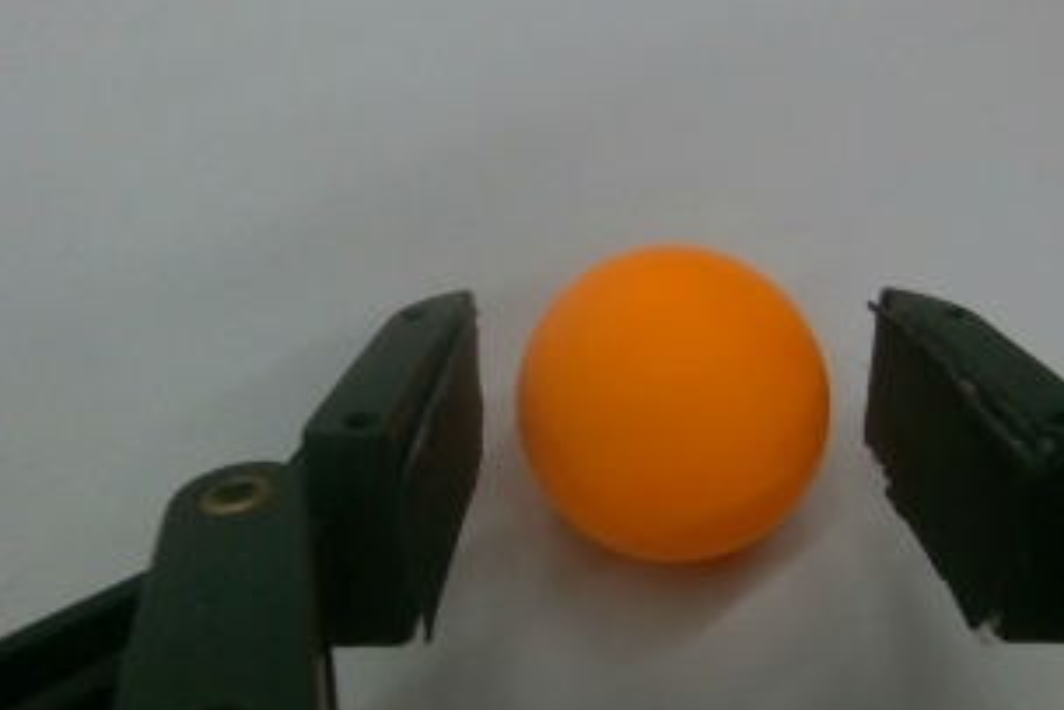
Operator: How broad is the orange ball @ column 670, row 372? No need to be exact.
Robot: Close to 4cm.
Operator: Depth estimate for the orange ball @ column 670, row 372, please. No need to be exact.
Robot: It's 8cm away.
